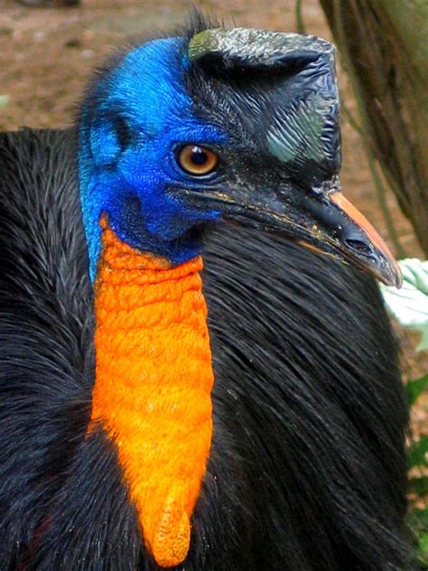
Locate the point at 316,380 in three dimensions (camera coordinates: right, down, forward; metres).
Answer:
(0.22, 0.21, 2.58)

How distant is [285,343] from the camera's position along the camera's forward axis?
2.56m

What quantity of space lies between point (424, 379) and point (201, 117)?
64.4 inches

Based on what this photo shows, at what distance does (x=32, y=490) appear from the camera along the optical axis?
202cm

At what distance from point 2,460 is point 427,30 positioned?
1.08 meters

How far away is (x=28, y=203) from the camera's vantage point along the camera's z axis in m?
2.70

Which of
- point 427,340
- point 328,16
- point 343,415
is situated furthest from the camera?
point 328,16

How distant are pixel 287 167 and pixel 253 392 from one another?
825mm

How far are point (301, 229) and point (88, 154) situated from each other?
0.38m

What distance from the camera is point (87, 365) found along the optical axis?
2.26 m

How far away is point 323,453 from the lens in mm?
2504

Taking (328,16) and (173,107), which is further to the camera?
(328,16)

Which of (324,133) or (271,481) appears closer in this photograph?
(324,133)

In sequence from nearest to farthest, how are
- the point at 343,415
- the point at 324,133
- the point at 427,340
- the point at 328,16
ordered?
the point at 324,133, the point at 427,340, the point at 343,415, the point at 328,16

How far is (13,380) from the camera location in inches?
90.2

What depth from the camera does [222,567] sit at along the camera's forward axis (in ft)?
6.59

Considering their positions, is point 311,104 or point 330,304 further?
point 330,304

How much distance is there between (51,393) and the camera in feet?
7.26

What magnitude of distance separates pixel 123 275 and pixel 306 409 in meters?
0.79

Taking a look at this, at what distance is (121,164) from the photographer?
1812 mm

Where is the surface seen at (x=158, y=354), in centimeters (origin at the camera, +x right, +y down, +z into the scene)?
(-9, 11, 183)

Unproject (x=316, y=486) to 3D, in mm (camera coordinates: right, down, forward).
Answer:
(211, 413, 2459)

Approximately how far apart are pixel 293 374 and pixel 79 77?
3129 mm
